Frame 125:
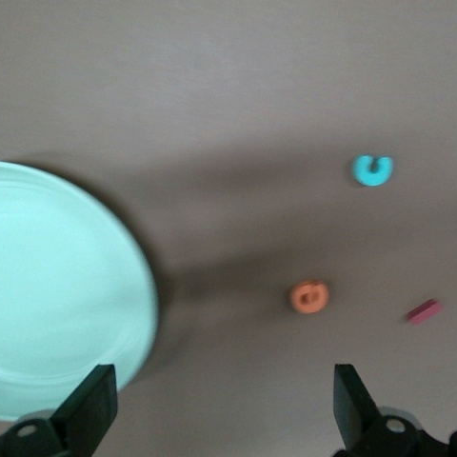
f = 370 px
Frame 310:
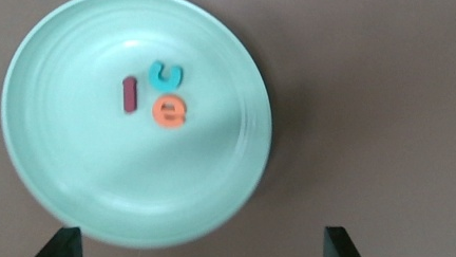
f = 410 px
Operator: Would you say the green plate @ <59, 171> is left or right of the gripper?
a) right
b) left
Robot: b
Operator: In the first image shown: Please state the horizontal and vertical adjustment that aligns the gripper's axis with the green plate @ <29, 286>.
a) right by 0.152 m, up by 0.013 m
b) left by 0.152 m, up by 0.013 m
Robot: b
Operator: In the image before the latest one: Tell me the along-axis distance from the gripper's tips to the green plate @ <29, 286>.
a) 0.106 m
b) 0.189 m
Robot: a
